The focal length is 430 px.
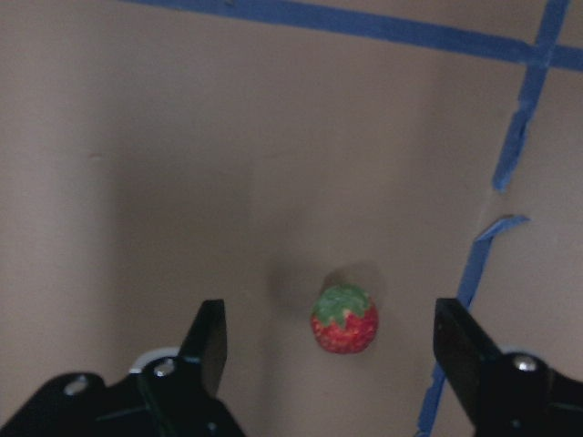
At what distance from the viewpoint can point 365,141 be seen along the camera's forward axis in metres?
0.197

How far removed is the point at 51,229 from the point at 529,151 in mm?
231

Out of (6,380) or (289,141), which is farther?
(6,380)

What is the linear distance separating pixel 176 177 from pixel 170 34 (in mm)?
62

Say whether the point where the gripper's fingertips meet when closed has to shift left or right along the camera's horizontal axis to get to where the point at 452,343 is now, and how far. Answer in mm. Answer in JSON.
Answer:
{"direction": "right", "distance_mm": 37}

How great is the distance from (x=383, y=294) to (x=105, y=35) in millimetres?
176

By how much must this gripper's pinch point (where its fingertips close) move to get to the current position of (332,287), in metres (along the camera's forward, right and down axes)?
(0.053, 0.005, -0.004)

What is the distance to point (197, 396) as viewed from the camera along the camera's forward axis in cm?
9.0

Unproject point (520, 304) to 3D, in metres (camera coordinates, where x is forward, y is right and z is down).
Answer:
(0.226, 0.118, 0.047)

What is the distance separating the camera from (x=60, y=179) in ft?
0.646

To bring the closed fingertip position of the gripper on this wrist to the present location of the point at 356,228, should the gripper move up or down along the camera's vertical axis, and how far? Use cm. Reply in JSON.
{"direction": "up", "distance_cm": 3.3}

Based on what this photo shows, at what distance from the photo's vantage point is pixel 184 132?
7.59 inches

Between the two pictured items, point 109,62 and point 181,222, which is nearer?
point 109,62

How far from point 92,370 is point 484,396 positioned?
0.200 meters

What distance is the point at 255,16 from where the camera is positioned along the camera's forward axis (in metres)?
0.180

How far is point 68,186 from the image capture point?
198 millimetres

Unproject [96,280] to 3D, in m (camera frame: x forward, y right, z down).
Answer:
(0.212, -0.101, 0.032)

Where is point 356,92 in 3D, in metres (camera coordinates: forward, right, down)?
(0.191, 0.026, -0.056)

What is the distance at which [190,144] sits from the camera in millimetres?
195

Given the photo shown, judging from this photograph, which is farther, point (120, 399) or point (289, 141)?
point (289, 141)

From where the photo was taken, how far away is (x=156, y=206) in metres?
0.202

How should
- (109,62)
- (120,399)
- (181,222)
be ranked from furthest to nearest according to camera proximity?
(181,222) → (109,62) → (120,399)

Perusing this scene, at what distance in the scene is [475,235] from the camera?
0.213 m

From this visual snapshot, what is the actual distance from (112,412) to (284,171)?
0.127 metres

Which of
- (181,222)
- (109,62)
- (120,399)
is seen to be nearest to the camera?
(120,399)

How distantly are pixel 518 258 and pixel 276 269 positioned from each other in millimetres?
124

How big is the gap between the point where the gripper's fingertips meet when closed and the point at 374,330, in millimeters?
47
